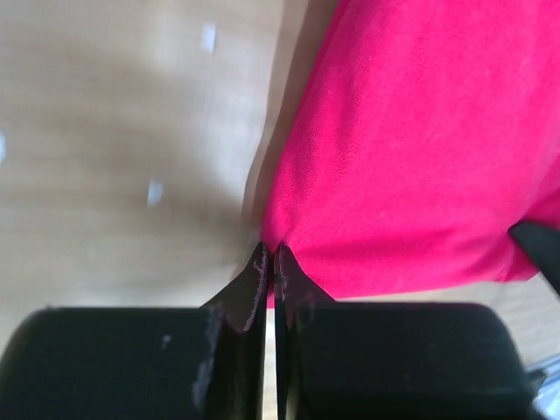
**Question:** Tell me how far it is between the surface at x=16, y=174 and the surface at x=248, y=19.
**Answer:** approximately 8.3cm

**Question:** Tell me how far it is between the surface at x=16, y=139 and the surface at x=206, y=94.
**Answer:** approximately 5.5cm

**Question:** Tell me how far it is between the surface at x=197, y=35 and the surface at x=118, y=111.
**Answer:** approximately 3.3cm

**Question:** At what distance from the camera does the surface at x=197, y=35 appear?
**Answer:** approximately 10.4cm

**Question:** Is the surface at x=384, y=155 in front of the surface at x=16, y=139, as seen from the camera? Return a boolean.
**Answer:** false

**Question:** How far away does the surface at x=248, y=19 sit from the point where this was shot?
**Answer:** approximately 10.9cm

